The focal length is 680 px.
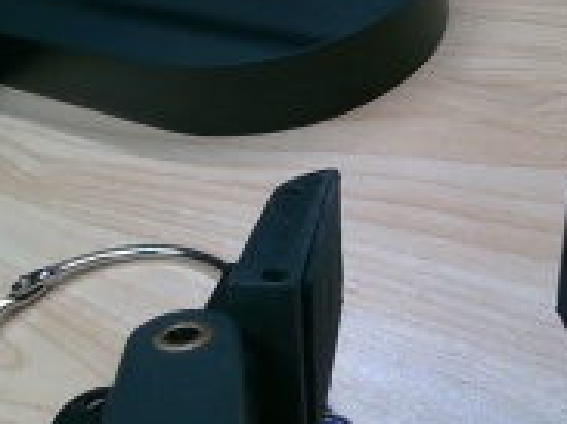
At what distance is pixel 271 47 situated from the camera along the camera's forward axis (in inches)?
10.98

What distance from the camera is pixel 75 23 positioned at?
0.327 meters

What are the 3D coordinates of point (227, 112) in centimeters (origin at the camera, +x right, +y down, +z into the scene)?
(-1.8, -3.4, 23.7)

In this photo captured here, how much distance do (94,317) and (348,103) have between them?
109 millimetres

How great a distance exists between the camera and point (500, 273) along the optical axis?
7.01 inches

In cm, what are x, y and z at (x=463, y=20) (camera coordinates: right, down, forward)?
(7.4, -8.0, 26.9)

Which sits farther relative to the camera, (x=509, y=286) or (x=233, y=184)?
(x=233, y=184)

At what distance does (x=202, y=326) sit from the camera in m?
0.076

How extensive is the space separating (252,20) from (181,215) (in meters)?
0.115

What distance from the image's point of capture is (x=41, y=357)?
0.633ft

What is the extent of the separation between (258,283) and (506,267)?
12.0 cm

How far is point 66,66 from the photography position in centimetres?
25.9

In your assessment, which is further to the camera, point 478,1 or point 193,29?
point 193,29

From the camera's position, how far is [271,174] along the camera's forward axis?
226 millimetres

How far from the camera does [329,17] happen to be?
0.942 feet

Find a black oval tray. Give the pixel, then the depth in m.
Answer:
(209, 91), 0.231 m

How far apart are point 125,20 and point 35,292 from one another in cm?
15.7

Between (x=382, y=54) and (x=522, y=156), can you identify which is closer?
(x=522, y=156)
